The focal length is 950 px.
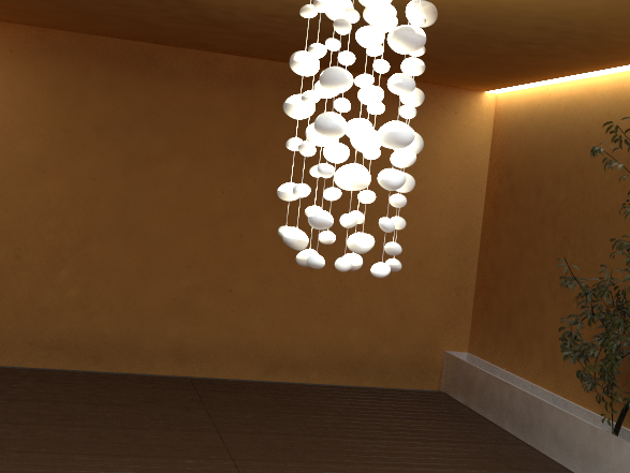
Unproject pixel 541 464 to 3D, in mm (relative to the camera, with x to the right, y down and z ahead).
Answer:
(1664, 1677, 7032)

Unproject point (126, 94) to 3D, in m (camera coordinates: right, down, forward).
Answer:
(-1.70, -1.28, 8.55)

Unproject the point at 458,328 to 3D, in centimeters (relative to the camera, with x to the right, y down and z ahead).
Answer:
(143, 92, 949)

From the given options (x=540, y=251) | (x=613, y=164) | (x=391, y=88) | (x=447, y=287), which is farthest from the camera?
(x=447, y=287)

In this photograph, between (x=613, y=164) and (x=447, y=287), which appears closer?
(x=613, y=164)

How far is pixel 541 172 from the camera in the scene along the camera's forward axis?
8.35 metres

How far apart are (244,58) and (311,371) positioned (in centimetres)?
303

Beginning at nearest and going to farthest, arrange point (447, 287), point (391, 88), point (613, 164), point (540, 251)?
1. point (391, 88)
2. point (613, 164)
3. point (540, 251)
4. point (447, 287)

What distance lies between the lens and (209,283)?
886cm

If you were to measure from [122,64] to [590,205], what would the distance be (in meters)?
4.25

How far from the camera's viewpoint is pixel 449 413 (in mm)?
8440

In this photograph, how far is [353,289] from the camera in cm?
920

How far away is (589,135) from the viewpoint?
24.9ft

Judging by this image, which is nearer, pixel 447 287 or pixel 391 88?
pixel 391 88

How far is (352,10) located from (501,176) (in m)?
5.23

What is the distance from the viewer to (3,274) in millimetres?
8414

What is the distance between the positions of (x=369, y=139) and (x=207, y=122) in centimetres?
456

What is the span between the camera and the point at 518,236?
8661 millimetres

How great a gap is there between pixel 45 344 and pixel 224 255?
5.82 feet

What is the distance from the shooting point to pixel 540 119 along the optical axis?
8450 millimetres

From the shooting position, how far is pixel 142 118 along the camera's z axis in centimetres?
861

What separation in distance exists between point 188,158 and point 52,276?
1604 millimetres

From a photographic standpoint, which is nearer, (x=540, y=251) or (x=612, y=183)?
(x=612, y=183)
